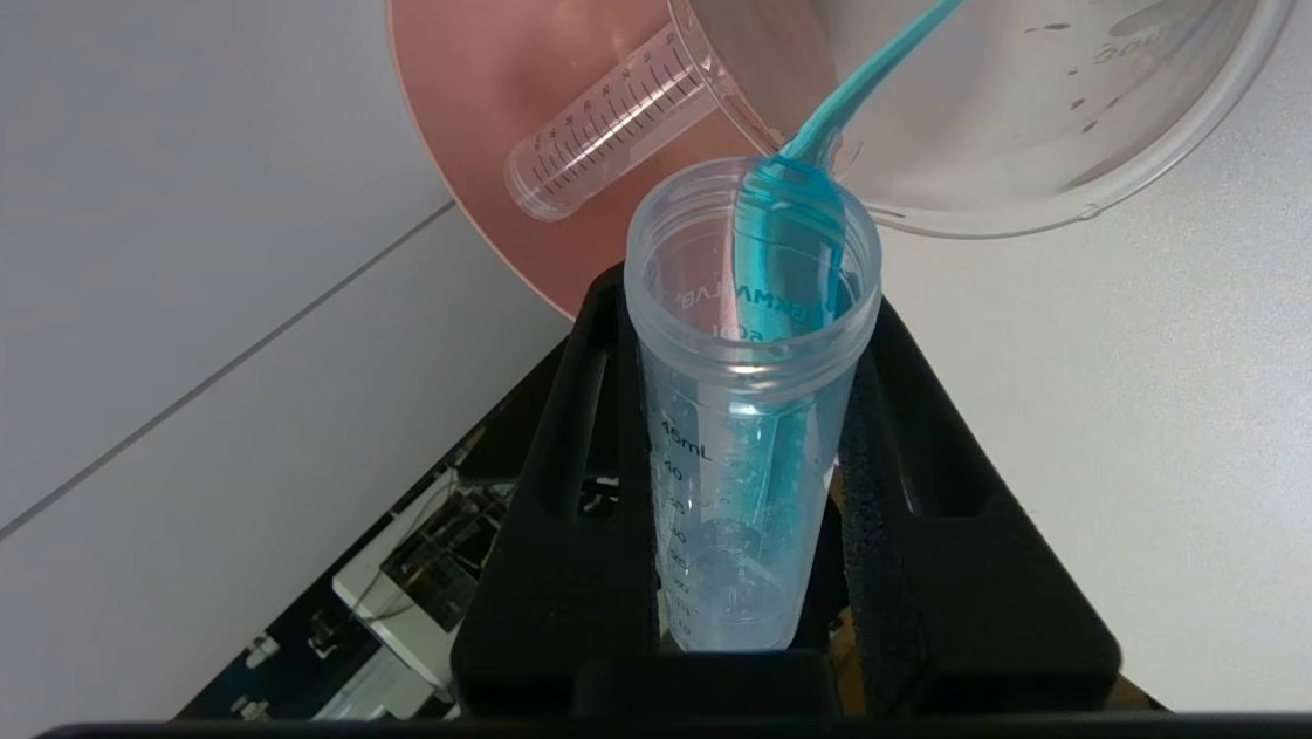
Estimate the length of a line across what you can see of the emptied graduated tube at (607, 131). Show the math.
True span ≈ 2.7 cm
Endpoints: (580, 96), (633, 166)
Span in pixels = √((633 − 580)² + (166 − 96)²) = 88 px
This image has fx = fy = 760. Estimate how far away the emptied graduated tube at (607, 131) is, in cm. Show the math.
Depth = focal length × true span ÷ span in pixels = 760 × 2.7 ÷ 88 = 23.3 cm
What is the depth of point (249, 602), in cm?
53.6
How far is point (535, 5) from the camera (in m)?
0.249
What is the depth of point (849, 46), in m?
0.230
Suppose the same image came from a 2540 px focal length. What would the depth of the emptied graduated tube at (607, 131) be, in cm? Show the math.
Depth = focal length × true span ÷ span in pixels = 2540 × 2.7 ÷ 88 = 77.9 cm
